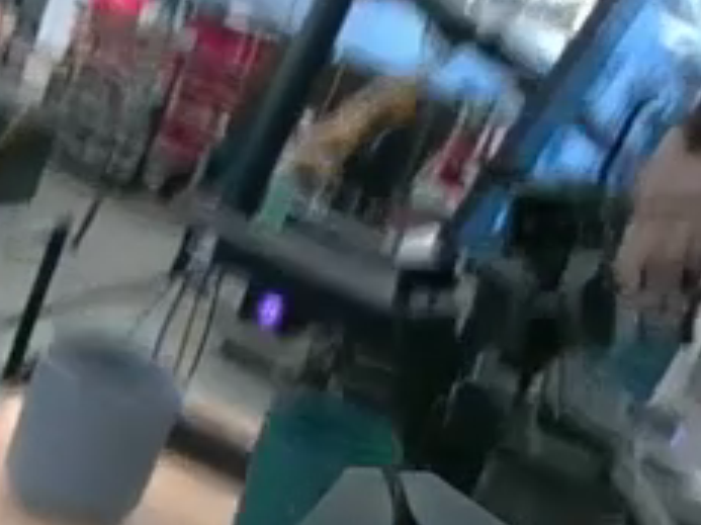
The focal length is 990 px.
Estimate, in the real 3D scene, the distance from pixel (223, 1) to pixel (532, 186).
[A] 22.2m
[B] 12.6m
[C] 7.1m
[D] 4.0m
D
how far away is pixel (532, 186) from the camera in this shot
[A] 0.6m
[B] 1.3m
A
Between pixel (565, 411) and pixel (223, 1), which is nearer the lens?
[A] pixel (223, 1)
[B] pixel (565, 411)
B
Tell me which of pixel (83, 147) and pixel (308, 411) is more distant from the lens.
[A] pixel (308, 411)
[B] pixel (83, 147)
B
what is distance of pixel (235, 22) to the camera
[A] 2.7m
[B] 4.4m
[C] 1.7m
B
